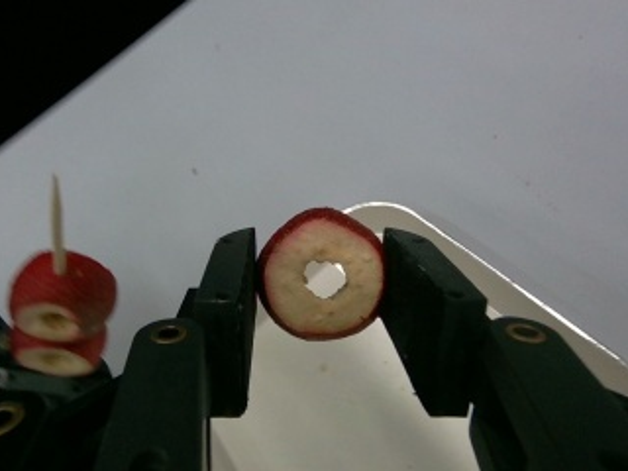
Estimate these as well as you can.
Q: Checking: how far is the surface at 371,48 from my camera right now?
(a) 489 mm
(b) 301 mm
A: b
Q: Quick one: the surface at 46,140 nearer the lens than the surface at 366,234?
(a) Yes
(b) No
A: b
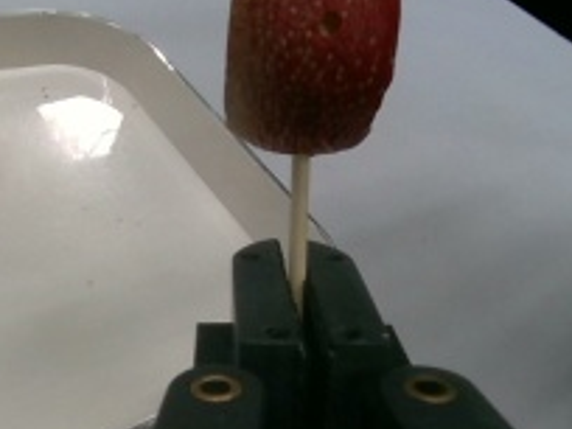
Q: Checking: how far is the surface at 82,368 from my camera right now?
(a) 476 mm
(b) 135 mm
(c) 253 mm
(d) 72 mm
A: b
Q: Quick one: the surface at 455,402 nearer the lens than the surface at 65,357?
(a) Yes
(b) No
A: a
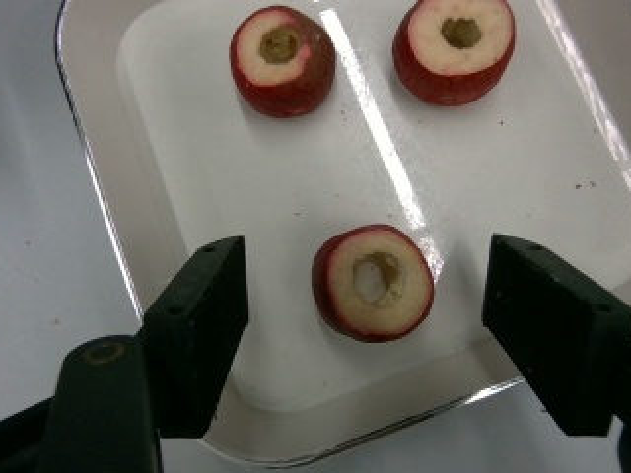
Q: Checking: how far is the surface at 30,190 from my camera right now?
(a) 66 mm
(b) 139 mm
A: b
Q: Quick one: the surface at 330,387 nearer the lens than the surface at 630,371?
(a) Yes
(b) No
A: b
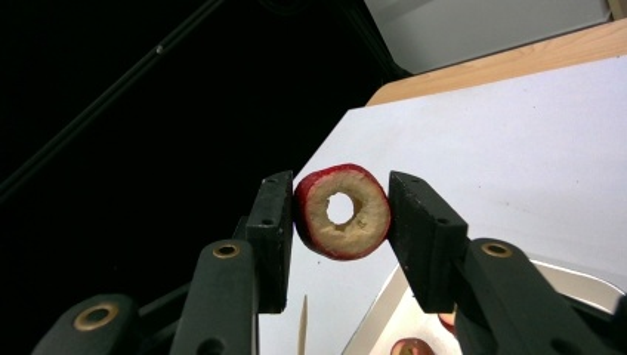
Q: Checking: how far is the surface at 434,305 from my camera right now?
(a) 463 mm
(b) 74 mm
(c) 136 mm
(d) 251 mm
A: b
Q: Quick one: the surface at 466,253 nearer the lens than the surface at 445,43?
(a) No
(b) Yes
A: b
